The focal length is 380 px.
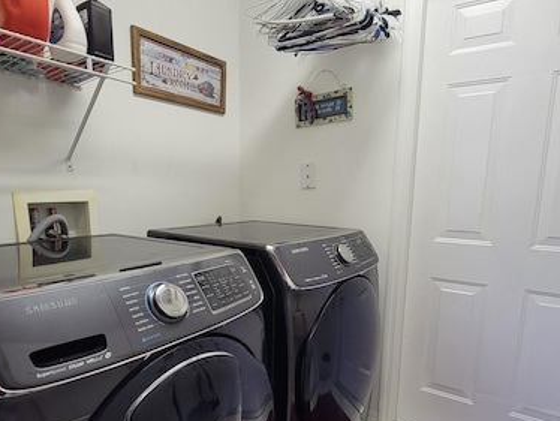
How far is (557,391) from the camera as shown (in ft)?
4.84

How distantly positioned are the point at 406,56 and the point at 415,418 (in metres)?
1.68

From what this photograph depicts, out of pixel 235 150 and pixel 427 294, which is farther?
pixel 235 150

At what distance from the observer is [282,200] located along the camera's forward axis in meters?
2.06

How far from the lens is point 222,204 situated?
6.86 ft

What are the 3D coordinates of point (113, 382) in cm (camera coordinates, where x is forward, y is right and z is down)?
(62, -29, 30)

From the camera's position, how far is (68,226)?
4.58ft

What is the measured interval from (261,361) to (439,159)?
1233 millimetres

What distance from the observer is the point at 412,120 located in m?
1.72

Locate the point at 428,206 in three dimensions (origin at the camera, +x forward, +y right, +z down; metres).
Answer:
(1.75, 0.67, -0.01)

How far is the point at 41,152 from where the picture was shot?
1.34 meters

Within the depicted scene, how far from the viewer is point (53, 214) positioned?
4.46 ft

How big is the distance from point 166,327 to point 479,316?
1.45 m

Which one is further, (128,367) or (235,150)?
(235,150)

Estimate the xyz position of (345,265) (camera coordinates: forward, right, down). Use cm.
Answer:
(138, 24, 21)

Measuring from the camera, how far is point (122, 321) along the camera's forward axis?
0.67 m

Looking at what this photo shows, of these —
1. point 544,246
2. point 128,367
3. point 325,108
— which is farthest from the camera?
point 325,108

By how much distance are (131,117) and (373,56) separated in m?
1.09

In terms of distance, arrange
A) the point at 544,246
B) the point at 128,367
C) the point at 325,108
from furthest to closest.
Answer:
1. the point at 325,108
2. the point at 544,246
3. the point at 128,367

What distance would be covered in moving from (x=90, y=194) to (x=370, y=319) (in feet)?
3.94

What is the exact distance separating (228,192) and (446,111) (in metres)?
1.13

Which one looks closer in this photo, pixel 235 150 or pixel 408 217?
pixel 408 217

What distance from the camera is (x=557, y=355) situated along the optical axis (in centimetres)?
148
